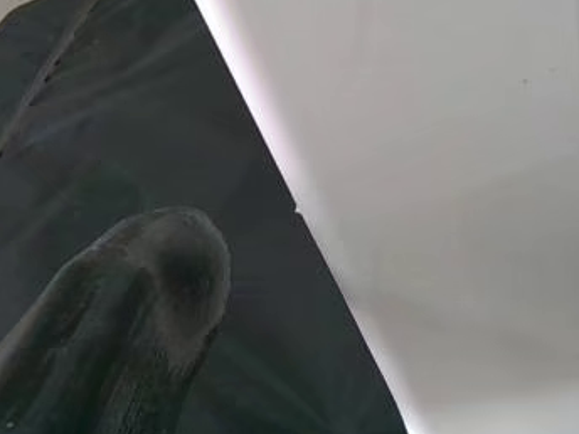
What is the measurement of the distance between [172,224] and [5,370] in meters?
0.032

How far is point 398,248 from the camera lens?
0.084m

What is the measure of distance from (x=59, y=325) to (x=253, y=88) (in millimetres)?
31

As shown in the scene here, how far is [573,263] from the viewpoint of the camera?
8.4 cm

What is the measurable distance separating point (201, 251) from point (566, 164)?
0.049m

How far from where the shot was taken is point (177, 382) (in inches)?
3.36

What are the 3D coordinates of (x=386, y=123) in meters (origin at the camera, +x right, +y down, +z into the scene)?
(0.011, -0.010, 0.074)

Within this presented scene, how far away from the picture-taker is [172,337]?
84mm

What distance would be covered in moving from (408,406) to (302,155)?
0.160ft

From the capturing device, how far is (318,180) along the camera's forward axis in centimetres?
7.9

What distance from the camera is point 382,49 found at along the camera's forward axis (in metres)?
0.069

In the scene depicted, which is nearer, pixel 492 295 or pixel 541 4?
pixel 541 4

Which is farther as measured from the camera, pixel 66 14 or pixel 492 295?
pixel 66 14

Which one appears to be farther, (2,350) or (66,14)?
(66,14)

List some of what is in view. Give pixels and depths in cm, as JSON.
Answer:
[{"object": "leg", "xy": [446, 121], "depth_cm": 7.3}]

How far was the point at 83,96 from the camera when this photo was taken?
419mm

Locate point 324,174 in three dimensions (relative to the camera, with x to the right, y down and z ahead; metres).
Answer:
(0.004, -0.005, 0.078)

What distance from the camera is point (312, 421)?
172mm
